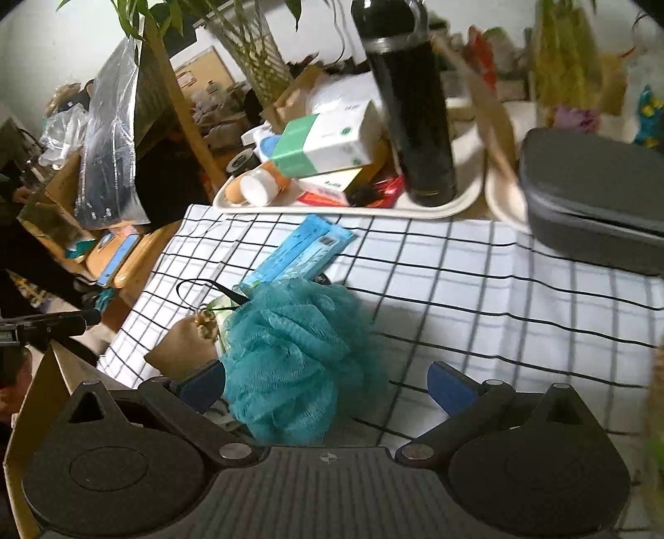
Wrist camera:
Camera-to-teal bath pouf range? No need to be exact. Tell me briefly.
Close to 19 cm.
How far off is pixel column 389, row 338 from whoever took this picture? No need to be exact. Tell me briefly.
Around 28 cm.
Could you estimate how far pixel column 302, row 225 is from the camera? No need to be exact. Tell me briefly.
Depth: 39 cm.
